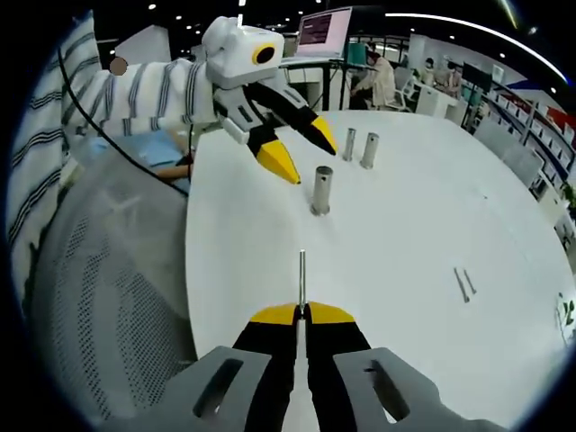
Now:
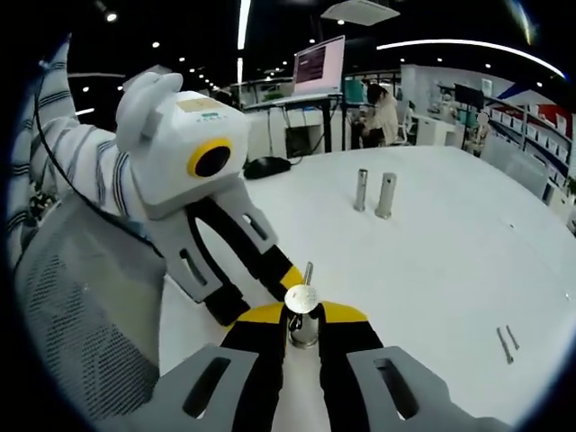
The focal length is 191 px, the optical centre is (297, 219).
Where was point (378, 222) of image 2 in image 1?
[361, 171]
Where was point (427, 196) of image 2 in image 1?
[408, 157]
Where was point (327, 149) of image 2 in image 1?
[324, 108]
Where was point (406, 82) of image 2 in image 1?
[413, 51]
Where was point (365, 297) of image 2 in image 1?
[346, 221]
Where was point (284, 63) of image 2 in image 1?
[287, 19]
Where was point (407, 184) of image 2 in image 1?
[392, 145]
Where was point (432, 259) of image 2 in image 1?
[402, 204]
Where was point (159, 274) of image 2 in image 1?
[182, 212]
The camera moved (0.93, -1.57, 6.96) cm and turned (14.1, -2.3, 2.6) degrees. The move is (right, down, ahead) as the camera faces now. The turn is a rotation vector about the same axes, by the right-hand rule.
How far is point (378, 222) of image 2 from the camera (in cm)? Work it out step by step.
Match in image 1: (361, 171)
Lens distortion: small
With the camera's turn undone = (361, 171) rotated by (-14.1, 2.3, -2.6) degrees = (366, 216)
Disparity in x = 366 - 378 = -12 px
Pixels from centre = 366 - 297 = 69 px
Depth = (focal length * move right - pixels from centre * move ahead) / disparity = (191 * 0.93 - 69 * 6.96) / (-12) = (177.63 - 480.24) / (-12) = -302.61 / (-12) = 25.2 cm
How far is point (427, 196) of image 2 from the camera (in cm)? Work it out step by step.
Match in image 1: (408, 157)
Lens distortion: too large to triangulate
Depth ≈ 30.2 cm
